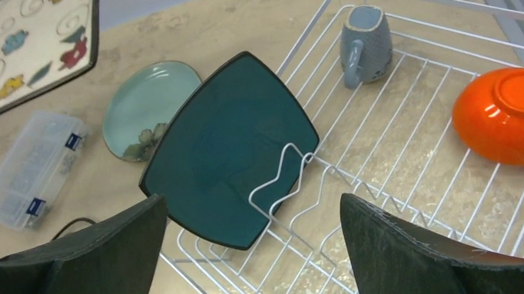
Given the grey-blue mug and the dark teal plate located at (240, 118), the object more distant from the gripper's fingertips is the grey-blue mug.
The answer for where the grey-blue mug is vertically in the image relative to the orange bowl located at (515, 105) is up.
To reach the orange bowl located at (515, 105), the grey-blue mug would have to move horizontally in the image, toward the right.
